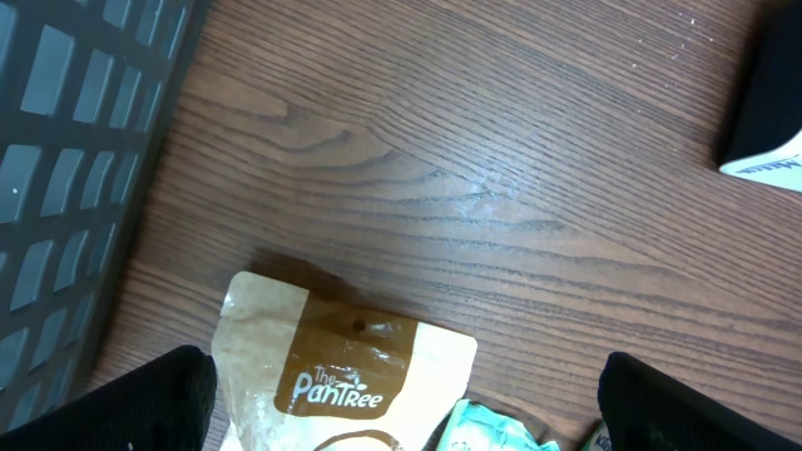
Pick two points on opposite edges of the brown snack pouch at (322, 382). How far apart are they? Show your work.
True size ≈ 14.3 cm
Endpoints: (212, 351), (443, 418)
Size in pixels = √((443 - 212)² + (418 - 351)²) = 241 px
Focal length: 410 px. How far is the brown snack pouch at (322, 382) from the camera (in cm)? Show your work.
Depth = focal length · true size / size in pixels = 410 · 14.3 / 241 = 24.3 cm
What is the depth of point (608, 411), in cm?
9.2
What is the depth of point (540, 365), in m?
0.270
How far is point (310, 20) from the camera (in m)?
0.238
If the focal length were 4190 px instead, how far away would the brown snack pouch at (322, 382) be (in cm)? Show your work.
Depth = focal length · true size / size in pixels = 4190 · 14.3 / 241 = 248.6 cm
